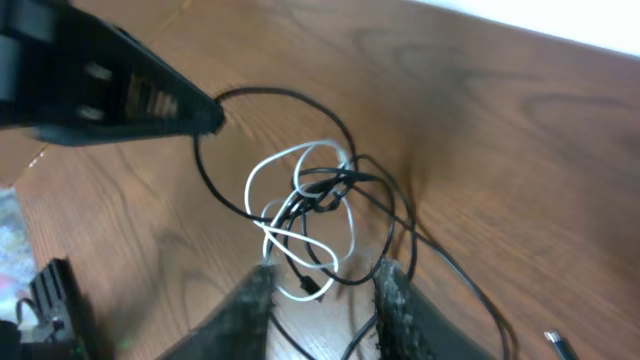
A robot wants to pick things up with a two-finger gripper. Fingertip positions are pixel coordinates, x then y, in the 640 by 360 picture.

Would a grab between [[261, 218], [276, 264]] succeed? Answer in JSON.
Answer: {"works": false, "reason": "slips"}

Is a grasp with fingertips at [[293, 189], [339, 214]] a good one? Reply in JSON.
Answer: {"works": true}

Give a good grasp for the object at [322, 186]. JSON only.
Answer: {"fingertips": [[303, 180], [317, 226]]}

